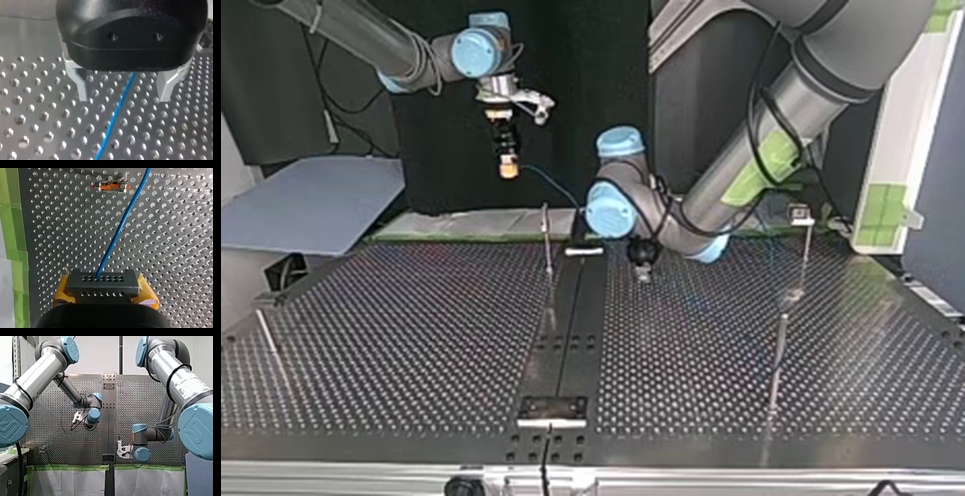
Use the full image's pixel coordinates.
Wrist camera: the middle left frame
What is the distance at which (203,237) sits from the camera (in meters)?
0.377

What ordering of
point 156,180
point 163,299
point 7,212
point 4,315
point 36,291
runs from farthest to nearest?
point 4,315 → point 36,291 → point 163,299 → point 7,212 → point 156,180

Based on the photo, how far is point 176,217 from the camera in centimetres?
37.0

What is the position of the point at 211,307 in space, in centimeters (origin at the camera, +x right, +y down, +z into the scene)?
(22.0, 12.5, 42.7)

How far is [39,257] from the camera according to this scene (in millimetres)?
435

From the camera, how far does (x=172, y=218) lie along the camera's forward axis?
0.373 metres

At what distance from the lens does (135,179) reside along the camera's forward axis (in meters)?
0.355

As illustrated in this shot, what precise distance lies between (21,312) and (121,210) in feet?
1.177

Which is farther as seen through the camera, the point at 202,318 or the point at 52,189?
the point at 202,318

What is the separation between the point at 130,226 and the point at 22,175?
0.224 metres

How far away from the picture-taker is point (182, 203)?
1.180 feet

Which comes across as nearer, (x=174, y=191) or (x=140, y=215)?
(x=174, y=191)

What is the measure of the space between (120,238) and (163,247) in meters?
0.084

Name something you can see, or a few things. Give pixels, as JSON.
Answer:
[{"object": "connector", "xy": [103, 280]}]

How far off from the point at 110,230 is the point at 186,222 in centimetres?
13.8

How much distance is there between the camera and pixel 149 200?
1.202ft

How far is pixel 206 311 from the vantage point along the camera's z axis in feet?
1.416

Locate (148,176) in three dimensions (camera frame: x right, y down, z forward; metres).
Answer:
(0.072, -0.122, 0.350)
